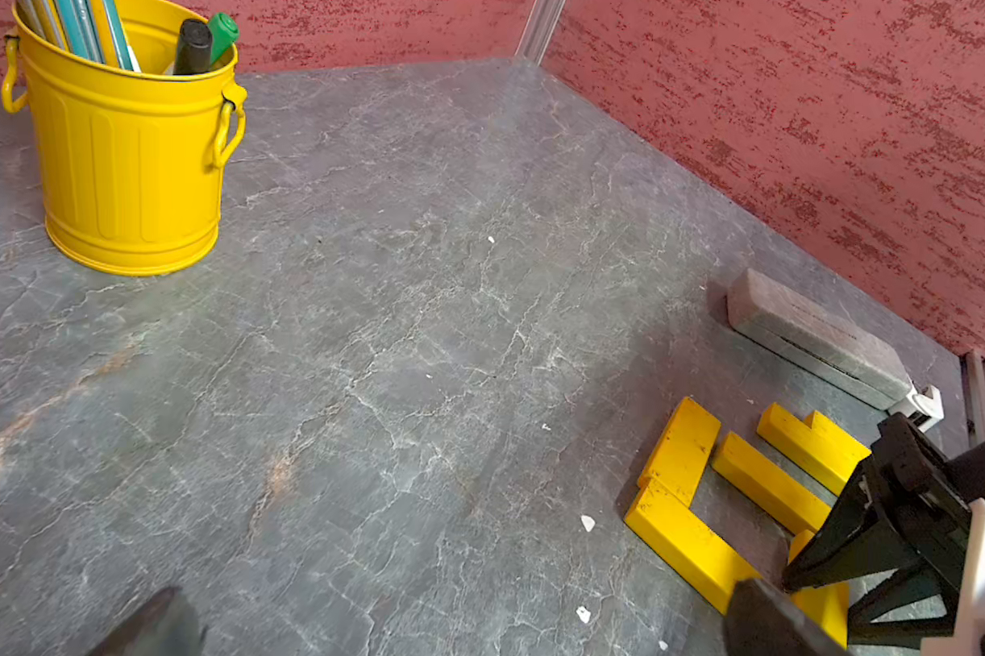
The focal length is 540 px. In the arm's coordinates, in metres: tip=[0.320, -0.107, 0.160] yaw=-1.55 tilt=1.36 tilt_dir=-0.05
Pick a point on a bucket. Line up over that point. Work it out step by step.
Bucket: pixel (138, 142)
Going straight down, the gripper lands: below the image
Offset right in the image ≈ -0.146 m
Offset up in the image ≈ 0.210 m
Image right, in the arm's axes = (cos(yaw), sin(yaw)) = (cos(-1.55), sin(-1.55)) = (0.021, -1.000)
Image up, in the arm's axes = (-sin(yaw), cos(yaw)) = (1.000, 0.021)
Move = offset right * image right + offset up * image up = -0.146 * (0.021, -1.000) + 0.210 * (1.000, 0.021) = (0.207, 0.150) m
New position = tip + move = (0.320, -0.107) + (0.207, 0.150) = (0.527, 0.043) m
Distance to move = sqrt(0.207^2 + 0.150^2) = 0.256 m
Lined up before the move (within 0.02 m)? 0.256 >= 0.02, so no
